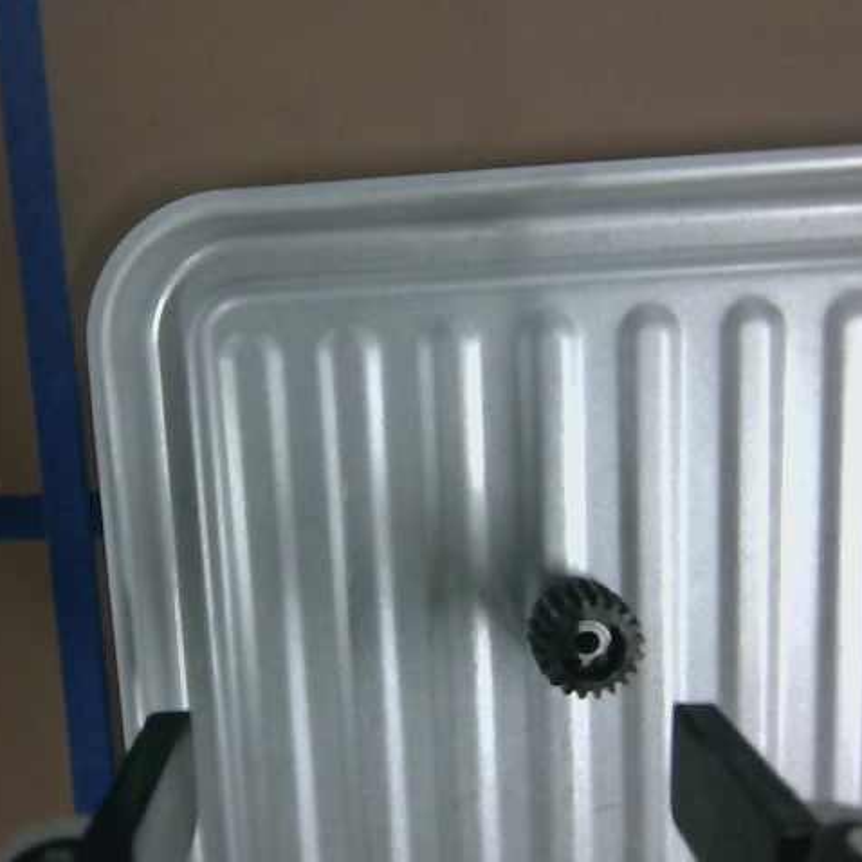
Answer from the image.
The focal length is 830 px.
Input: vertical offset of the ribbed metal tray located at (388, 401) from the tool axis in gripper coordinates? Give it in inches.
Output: Up 2.5 inches
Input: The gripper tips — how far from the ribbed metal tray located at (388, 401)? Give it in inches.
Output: Approximately 2.6 inches
